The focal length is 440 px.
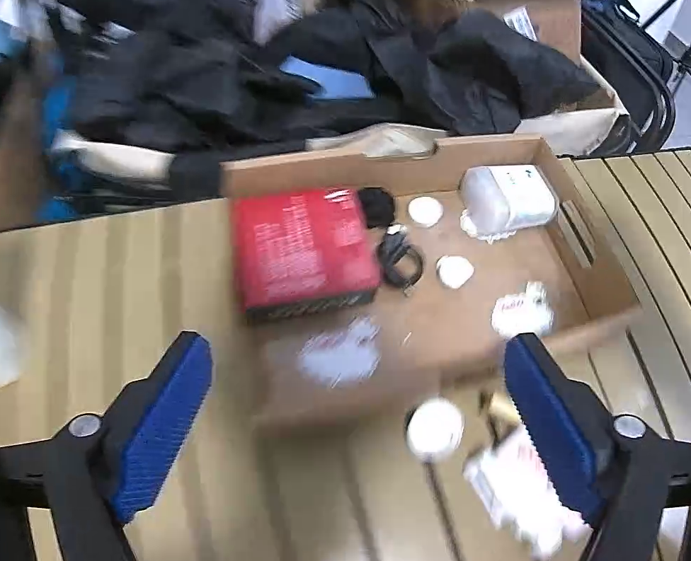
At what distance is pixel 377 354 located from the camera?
1.126 ft

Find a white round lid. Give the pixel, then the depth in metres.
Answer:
(433, 427), 0.300 metres

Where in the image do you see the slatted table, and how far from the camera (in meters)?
(89, 278), 0.358 meters

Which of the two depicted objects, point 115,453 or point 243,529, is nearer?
point 115,453

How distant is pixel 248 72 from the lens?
0.446m

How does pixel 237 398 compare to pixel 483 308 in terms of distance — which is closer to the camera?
pixel 237 398

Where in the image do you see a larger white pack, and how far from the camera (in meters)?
(507,198), 0.372 meters

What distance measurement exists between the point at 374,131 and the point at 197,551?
41.7 centimetres

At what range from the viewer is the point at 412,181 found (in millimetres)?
400

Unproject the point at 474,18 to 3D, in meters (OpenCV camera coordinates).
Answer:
(0.133, -0.265, 0.373)

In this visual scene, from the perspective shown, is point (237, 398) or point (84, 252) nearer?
point (237, 398)

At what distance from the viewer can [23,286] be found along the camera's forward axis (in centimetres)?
34.5

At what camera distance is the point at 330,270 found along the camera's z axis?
1.102 ft

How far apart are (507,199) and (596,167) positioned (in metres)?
0.207

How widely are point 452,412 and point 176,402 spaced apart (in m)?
0.253

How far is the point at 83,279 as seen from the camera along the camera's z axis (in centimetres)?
35.7

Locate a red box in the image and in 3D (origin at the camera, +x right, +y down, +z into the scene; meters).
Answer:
[301, 252], at (-0.035, -0.021, 0.341)

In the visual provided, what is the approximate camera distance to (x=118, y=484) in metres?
0.067

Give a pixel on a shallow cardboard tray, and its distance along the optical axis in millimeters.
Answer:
(594, 258), 347 millimeters

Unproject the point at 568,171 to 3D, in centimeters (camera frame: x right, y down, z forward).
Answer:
(26.9, -12.4, 46.3)

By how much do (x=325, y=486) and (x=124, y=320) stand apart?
0.214 m

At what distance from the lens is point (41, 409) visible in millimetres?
293
